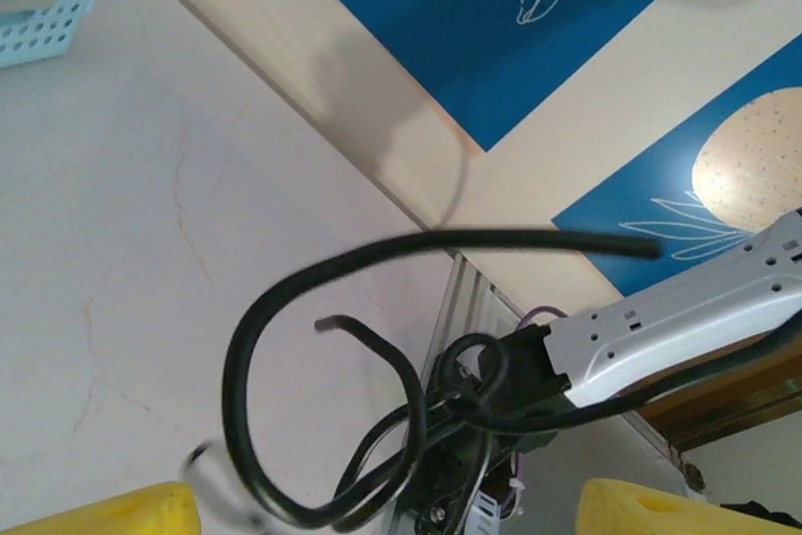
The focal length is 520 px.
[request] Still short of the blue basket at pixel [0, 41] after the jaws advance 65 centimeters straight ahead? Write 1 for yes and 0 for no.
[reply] 0
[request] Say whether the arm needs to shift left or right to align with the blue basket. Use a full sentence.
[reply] To reach the blue basket, the hand has to go left.
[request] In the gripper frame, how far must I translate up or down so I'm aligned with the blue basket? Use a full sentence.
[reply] For the arm to point straight at the blue basket, its up/down shift in the gripper's own frame is 8.7 centimeters up.
